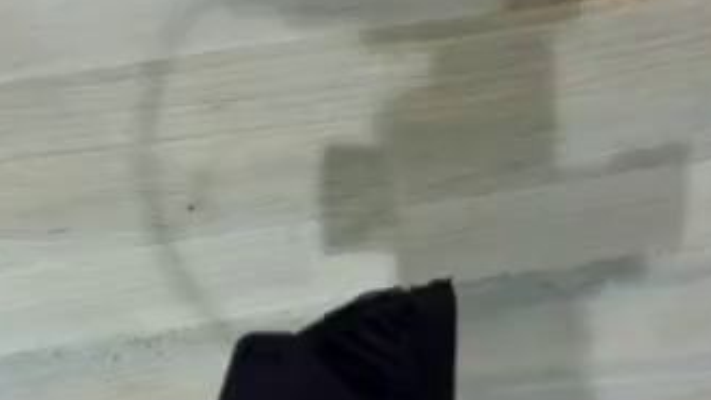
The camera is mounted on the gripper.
From the lens, the spot at (128, 342) is about 43.9 centimeters away.
The distance of the spot at (444, 225) from the spot at (208, 128) is about 13.1 centimeters.
distance from the spot at (485, 228) to the spot at (150, 171) is roughly 17.6 centimeters
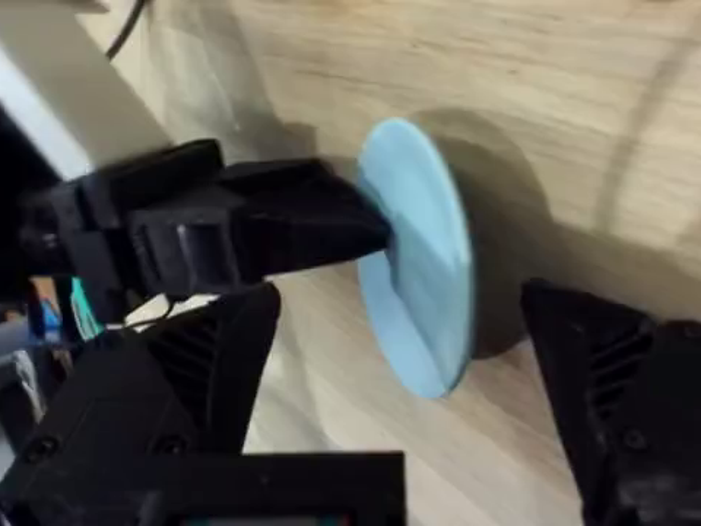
From the lens, the spot at (189, 196) is about 23.4 centimeters away.
The distance of the spot at (557, 37) from the spot at (189, 196) is about 15.8 centimeters.
distance from the spot at (529, 257) to the spot at (507, 28) is roughly 8.5 centimeters
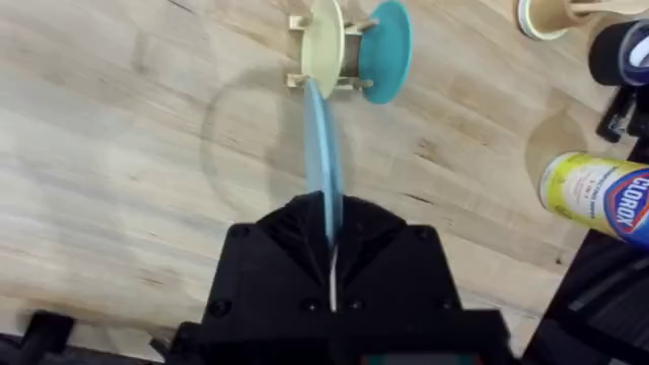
From the lens, the spot at (240, 67) is about 45.3 centimeters away.
The distance of the spot at (363, 196) from the spot at (560, 120) is about 34.3 centimeters.
distance from the spot at (41, 312) to the spot at (178, 26) is roughly 38.9 centimeters
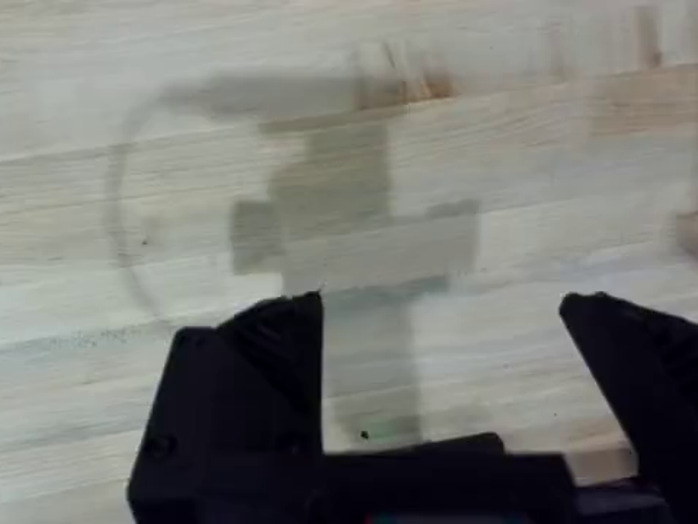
From the lens, the spot at (516, 83) is about 41.2 centimeters away.
The distance of the spot at (99, 431) from the spot at (516, 83) is about 43.5 centimeters.
distance from the spot at (319, 203) to the spot at (512, 386) is roughly 23.3 centimeters
